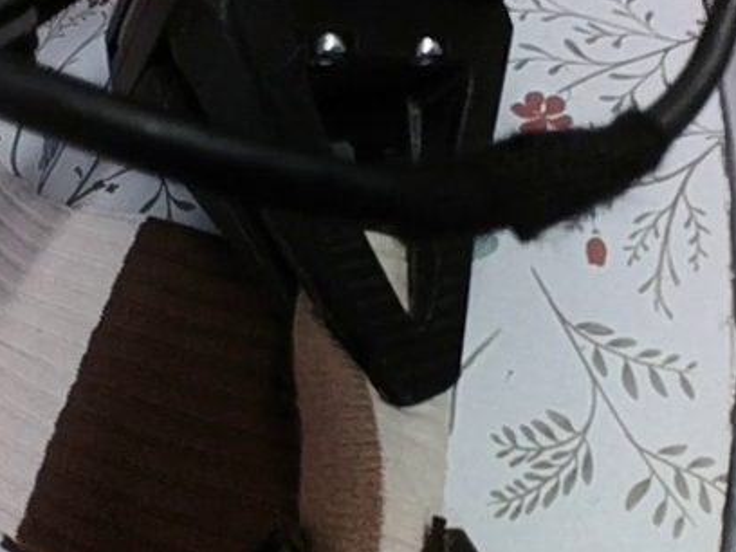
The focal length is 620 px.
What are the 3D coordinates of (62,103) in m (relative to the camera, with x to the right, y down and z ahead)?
(-0.021, -0.012, 0.037)

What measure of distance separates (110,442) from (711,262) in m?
0.147

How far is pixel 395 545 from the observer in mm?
91

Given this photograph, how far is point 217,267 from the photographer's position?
0.449ft

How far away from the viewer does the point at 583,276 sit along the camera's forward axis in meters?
0.140

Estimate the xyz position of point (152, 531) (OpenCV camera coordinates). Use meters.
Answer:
(-0.042, 0.050, 0.109)

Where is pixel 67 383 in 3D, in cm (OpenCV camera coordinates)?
(-6.6, 2.4, 12.4)

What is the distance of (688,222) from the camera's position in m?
0.146

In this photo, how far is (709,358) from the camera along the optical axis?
0.413 ft

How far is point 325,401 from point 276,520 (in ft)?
0.085

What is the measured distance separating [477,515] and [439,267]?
0.162ft

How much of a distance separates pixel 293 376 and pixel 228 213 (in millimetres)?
36

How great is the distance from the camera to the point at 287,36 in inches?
3.40

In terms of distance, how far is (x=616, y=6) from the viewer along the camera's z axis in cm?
19.7

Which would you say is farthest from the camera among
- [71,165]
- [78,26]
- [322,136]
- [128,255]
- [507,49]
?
[78,26]

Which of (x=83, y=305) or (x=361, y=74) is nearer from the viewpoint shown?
(x=361, y=74)

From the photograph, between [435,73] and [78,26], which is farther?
[78,26]

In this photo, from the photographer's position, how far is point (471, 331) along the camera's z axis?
13.5cm

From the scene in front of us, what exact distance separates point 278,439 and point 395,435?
26 millimetres

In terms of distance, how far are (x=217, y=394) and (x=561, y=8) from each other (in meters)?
0.173

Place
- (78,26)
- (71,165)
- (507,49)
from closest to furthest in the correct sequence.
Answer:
(507,49), (71,165), (78,26)

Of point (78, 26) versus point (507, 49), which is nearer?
point (507, 49)

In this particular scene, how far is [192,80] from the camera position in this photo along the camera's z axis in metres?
0.094
